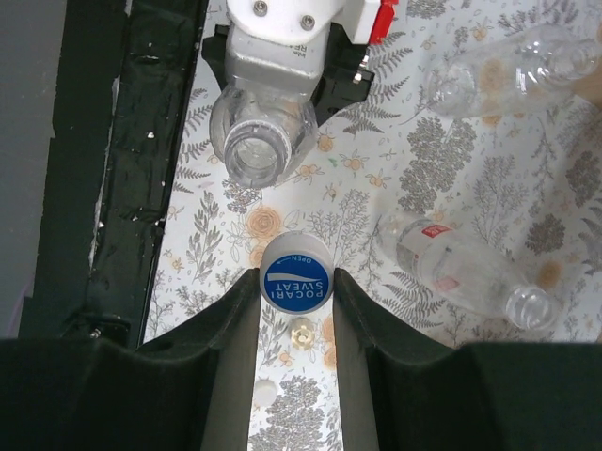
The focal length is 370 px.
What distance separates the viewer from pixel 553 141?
47.5cm

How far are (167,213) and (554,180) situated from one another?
495 millimetres

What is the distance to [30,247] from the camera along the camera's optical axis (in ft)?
1.30

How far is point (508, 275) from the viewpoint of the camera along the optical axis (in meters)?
0.29

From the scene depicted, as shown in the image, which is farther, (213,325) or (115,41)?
(115,41)

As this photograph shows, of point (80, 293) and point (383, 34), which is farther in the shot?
point (80, 293)

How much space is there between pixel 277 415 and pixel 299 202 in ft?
0.96

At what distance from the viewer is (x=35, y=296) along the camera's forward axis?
40.8 cm

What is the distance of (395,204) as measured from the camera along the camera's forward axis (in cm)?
45.8

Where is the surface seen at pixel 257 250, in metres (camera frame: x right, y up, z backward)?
(-0.052, -0.025, -0.440)

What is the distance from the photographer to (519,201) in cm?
48.6

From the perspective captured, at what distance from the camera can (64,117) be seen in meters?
0.37

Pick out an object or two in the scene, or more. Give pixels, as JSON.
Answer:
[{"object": "clear bottle", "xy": [260, 143]}, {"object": "loose white cap", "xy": [264, 393]}]

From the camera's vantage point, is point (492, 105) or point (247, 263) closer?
point (492, 105)

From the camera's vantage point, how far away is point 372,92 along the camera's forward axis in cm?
41.9

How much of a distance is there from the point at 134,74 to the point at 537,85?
1.224 ft

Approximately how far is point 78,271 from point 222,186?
186 mm

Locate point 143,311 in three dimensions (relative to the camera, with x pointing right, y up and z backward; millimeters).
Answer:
(-187, -97, -435)
